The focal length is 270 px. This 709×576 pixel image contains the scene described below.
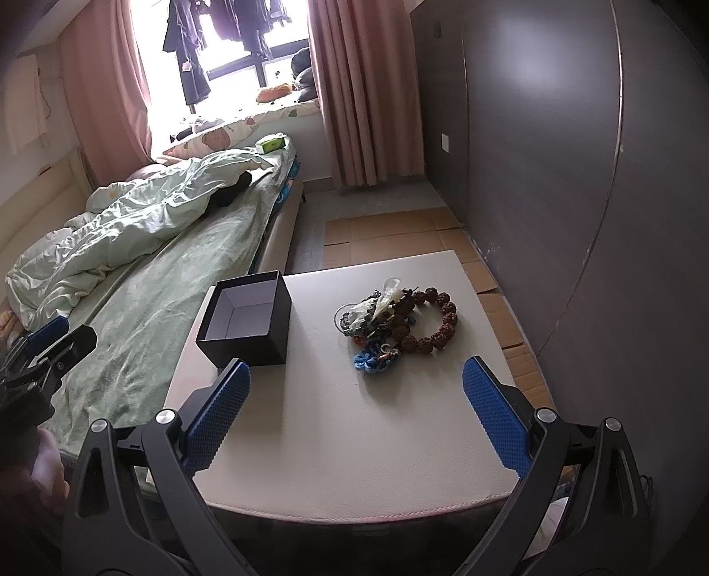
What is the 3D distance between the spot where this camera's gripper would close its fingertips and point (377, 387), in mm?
177

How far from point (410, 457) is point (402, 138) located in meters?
1.690

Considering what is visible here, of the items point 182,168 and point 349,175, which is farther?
point 349,175

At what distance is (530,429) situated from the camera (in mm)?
60

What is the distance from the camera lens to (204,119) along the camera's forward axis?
1683mm

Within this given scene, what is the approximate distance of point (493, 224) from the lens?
0.927 metres

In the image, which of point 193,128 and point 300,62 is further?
point 193,128

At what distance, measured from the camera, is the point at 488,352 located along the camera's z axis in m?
0.288

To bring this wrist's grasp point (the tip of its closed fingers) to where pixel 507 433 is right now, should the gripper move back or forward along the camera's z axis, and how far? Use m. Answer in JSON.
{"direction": "back", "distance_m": 0.063}

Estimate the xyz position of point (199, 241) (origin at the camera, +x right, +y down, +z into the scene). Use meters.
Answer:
(-0.418, -0.116, 0.638)

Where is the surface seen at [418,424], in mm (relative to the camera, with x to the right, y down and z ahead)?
(64, 142, 246)

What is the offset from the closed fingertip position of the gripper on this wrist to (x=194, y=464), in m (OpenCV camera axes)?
(-0.048, 0.016, -0.073)

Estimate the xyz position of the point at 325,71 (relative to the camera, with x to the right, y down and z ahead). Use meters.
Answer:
(-0.173, -1.213, 1.194)

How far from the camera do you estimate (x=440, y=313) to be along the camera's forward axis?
0.348 metres

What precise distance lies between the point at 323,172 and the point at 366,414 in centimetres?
175.8

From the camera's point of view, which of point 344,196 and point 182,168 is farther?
point 344,196

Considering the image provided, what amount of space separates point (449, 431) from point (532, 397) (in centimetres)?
59.3

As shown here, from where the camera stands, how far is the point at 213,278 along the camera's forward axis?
522 mm

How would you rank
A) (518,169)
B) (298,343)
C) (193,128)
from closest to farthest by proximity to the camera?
1. (298,343)
2. (518,169)
3. (193,128)

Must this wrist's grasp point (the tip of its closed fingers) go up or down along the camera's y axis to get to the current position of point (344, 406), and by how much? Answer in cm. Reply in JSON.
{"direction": "down", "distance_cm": 9.6}

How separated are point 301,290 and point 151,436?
377mm

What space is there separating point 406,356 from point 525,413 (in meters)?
0.247

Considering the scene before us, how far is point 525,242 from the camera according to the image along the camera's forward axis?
0.720m

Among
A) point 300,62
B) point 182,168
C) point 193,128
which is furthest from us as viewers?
point 193,128

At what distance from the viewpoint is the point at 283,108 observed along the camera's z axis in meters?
1.437

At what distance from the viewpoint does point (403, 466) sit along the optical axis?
215 mm

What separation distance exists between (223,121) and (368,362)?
89.61 inches
